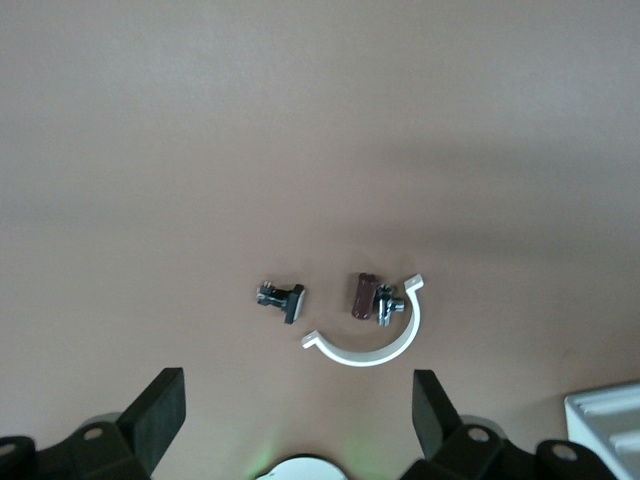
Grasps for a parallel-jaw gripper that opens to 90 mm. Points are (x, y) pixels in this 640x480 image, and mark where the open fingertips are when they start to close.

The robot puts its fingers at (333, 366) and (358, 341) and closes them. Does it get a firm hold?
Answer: Yes

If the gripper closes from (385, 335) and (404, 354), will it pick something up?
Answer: Yes

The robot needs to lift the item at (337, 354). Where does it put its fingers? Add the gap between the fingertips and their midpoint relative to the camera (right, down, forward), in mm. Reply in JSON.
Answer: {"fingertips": [[383, 336], [396, 359]], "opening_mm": 47, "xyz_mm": [102, 158, 587]}

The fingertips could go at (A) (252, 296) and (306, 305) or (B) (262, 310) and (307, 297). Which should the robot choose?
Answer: A

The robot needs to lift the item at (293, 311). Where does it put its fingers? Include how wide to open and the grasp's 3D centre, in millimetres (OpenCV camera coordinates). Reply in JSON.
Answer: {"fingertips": [[254, 299], [306, 301]], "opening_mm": 76, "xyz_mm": [-62, 82, 562]}

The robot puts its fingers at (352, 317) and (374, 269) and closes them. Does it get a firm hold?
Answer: Yes

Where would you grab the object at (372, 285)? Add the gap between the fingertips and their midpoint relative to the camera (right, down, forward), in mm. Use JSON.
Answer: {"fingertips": [[357, 321], [385, 271]], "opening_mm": 89, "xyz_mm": [69, 76, 558]}

